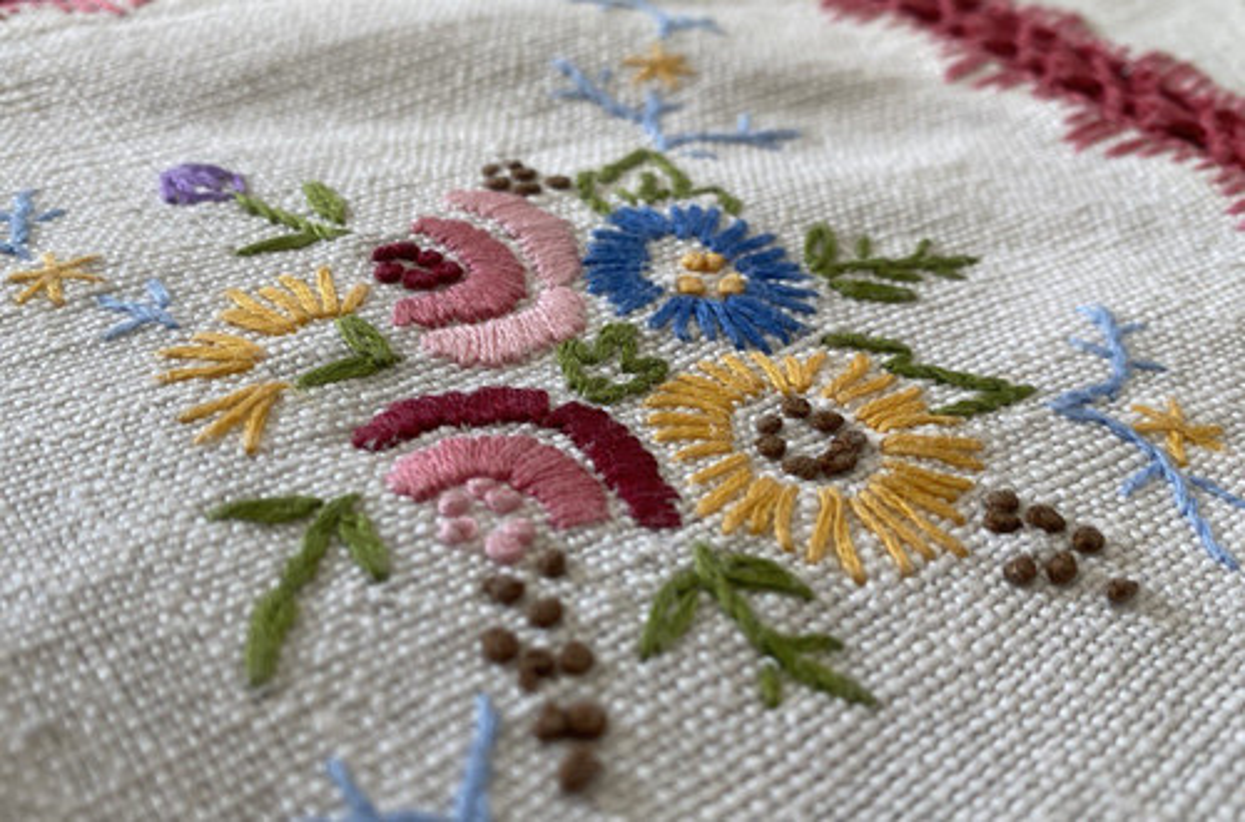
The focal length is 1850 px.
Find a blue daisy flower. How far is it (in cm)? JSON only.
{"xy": [705, 277], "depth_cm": 15.7}
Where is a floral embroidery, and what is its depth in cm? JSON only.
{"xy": [847, 462], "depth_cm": 13.8}
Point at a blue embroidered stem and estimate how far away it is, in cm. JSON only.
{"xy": [658, 113], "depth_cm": 18.3}
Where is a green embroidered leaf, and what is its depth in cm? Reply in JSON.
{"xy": [267, 509], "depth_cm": 12.8}
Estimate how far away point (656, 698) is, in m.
0.123
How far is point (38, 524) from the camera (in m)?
0.127
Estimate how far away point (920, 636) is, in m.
0.129
